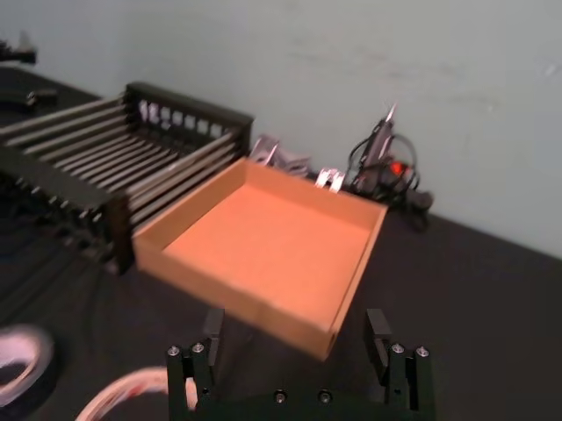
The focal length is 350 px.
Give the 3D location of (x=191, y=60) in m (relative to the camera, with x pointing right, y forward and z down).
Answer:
(-0.152, 0.571, -0.259)

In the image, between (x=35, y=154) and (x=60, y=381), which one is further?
(x=35, y=154)

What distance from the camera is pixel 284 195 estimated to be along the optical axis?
1.538ft

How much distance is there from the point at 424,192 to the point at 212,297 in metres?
0.309

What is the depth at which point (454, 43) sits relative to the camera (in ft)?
1.310

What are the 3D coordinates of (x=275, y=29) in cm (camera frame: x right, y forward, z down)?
(-1.1, 48.5, -26.3)

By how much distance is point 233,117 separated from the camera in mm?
458

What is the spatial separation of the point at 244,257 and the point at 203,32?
0.382m

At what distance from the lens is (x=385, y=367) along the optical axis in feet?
0.491

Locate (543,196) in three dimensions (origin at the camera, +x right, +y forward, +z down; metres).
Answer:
(0.328, 0.431, -0.024)

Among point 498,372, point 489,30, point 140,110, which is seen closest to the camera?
point 498,372

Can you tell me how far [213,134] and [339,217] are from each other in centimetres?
21.9

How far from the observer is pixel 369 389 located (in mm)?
266

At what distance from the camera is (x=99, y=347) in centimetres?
26.7

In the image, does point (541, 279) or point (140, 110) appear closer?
point (541, 279)

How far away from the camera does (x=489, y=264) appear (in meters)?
0.409

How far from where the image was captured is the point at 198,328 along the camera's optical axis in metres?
0.292

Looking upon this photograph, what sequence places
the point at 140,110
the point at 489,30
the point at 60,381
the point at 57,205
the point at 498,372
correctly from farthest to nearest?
1. the point at 140,110
2. the point at 489,30
3. the point at 57,205
4. the point at 498,372
5. the point at 60,381

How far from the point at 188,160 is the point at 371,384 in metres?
0.276

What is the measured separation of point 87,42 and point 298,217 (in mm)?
568

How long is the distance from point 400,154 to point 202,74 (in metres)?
0.348

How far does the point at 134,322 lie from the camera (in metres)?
0.289

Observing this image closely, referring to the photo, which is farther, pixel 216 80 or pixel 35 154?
pixel 216 80
